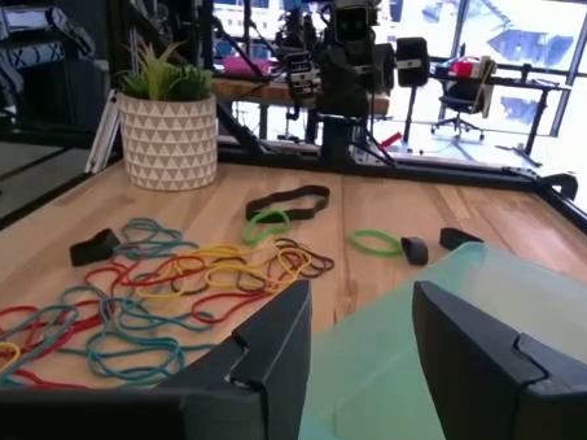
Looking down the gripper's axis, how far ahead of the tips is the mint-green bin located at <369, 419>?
4.7 inches
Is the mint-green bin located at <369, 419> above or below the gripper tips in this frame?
below
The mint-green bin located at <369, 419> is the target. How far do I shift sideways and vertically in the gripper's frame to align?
0.5 inches right, 6.2 inches down
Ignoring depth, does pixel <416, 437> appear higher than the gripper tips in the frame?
no
